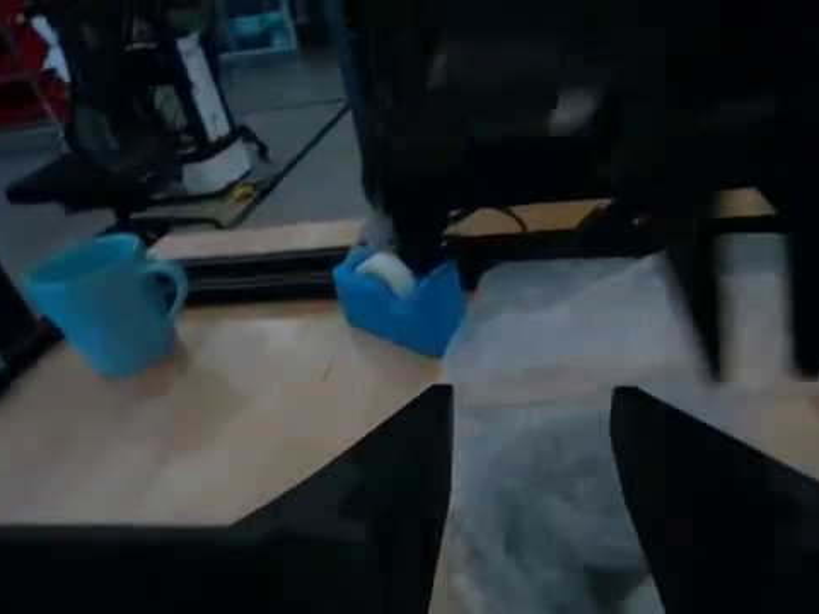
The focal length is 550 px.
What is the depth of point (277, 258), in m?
0.58
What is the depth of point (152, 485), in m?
0.36
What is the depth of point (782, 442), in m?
0.33
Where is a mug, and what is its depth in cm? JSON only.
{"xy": [92, 289], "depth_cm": 42.5}
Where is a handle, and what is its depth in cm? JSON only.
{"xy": [169, 270], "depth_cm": 45.6}
